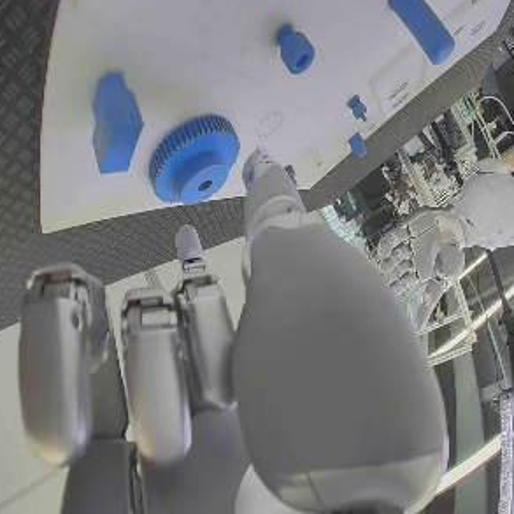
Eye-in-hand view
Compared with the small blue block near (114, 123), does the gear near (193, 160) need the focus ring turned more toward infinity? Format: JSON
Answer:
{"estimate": "yes"}
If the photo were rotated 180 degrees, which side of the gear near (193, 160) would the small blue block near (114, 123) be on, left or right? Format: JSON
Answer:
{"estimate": "right"}
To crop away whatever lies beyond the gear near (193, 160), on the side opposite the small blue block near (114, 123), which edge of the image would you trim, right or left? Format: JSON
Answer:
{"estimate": "right"}
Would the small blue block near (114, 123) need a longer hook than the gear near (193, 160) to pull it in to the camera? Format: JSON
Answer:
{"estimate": "no"}
